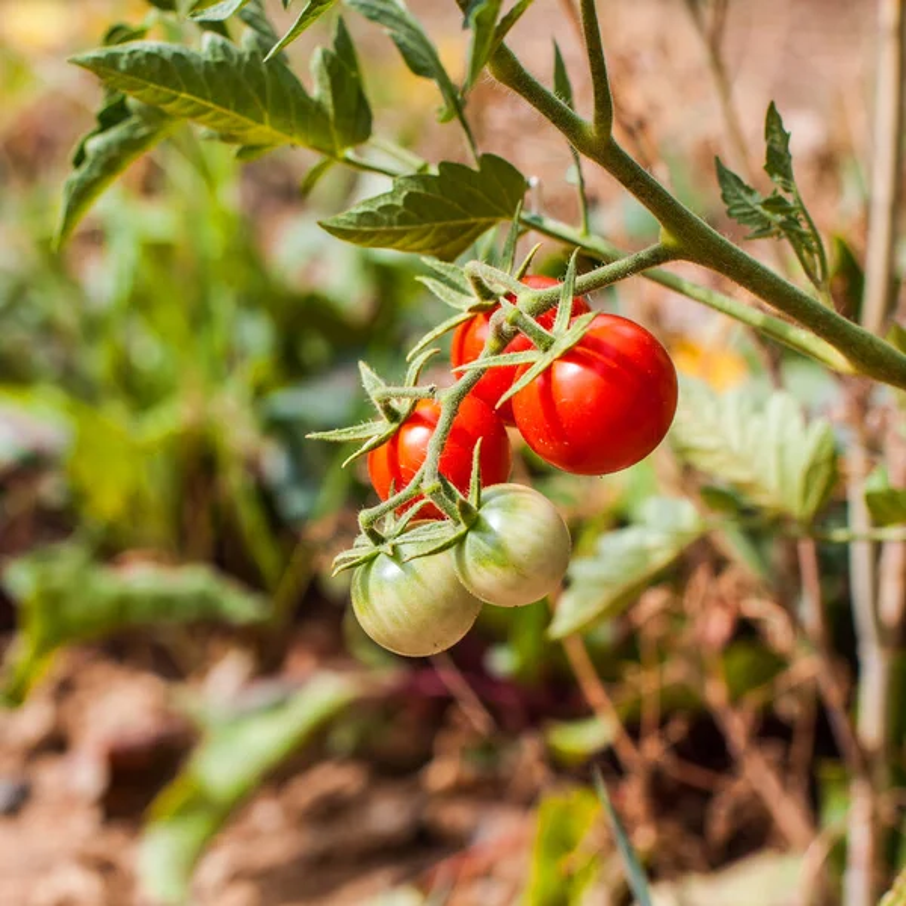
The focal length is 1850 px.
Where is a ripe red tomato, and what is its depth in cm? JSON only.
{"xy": [600, 400], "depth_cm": 31.7}
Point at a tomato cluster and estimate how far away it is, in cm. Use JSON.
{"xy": [512, 518], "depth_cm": 31.4}
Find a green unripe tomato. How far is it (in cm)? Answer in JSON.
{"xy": [412, 603], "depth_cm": 31.7}
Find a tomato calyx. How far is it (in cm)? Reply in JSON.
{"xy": [385, 408], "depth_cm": 33.3}
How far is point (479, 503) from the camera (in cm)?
32.2
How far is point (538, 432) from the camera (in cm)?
32.3
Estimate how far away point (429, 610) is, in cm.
31.8
